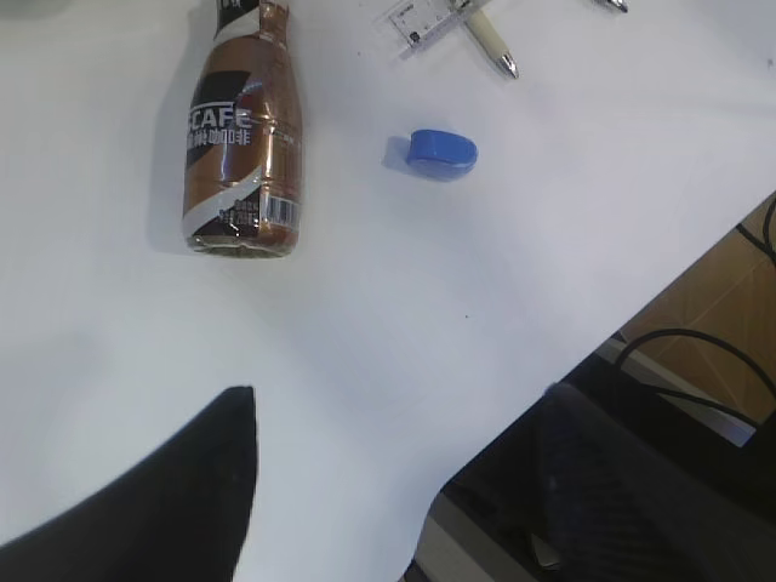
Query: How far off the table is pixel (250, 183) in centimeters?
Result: 5.9 cm
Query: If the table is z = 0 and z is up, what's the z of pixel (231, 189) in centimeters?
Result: 5.8 cm
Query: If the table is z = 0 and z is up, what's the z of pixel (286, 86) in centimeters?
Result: 4.3 cm
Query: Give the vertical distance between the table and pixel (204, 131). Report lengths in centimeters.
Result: 5.1 cm
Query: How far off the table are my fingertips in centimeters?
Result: 23.3 cm
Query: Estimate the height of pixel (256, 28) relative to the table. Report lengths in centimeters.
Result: 4.5 cm
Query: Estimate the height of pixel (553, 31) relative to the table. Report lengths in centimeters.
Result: 0.0 cm
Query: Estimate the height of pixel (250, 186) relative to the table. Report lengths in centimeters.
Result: 5.9 cm
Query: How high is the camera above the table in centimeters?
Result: 35.2 cm
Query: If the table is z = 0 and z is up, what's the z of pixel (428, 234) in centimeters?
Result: 0.0 cm
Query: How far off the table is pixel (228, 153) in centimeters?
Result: 5.7 cm
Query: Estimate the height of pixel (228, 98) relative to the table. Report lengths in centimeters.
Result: 5.5 cm
